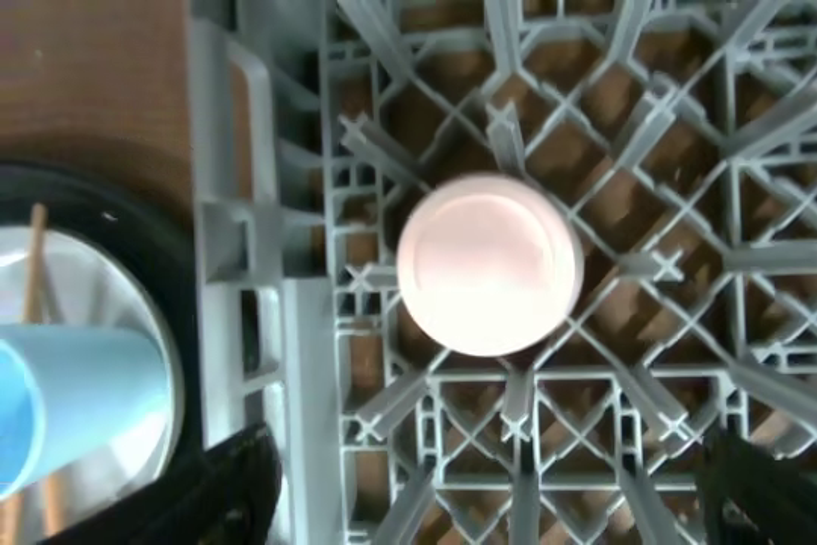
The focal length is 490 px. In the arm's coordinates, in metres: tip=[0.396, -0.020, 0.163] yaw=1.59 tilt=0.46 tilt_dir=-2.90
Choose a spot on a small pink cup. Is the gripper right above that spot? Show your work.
Small pink cup: at (489, 252)
Going straight down, the gripper lands at: (514, 347)
Error right in the image ≈ -0.004 m
Error up in the image ≈ 0.042 m
Image right, in the arm's axes = (cos(yaw), sin(yaw)) = (cos(1.59), sin(1.59)) = (-0.019, 1.000)
Image up, in the arm's axes = (-sin(yaw), cos(yaw)) = (-1.000, -0.019)
Move = error right * image right + error up * image up = -0.004 * (-0.019, 1.000) + 0.042 * (-1.000, -0.019) = (-0.042, -0.005) m
Target = tip + move = (0.396, -0.020) + (-0.042, -0.005) = (0.354, -0.025) m
Distance to move = sqrt((-0.042)^2 + (-0.005)^2) = 0.042 m
Lined up (within 0.02 m)? 0.042 >= 0.02, so no
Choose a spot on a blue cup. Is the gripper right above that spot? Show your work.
Blue cup: at (82, 373)
Going straight down, the gripper lands at: (514, 347)
Error right in the image ≈ -0.193 m
Error up in the image ≈ -0.008 m
Image right, in the arm's axes = (cos(yaw), sin(yaw)) = (cos(1.59), sin(1.59)) = (-0.019, 1.000)
Image up, in the arm's axes = (-sin(yaw), cos(yaw)) = (-1.000, -0.019)
Move = error right * image right + error up * image up = -0.193 * (-0.019, 1.000) + (-0.008) * (-1.000, -0.019) = (0.012, -0.193) m
Target = tip + move = (0.396, -0.020) + (0.012, -0.193) = (0.408, -0.213) m
Distance to move = sqrt(0.012^2 + (-0.193)^2) = 0.193 m
Lined up (within 0.02 m)? 0.193 >= 0.02, so no
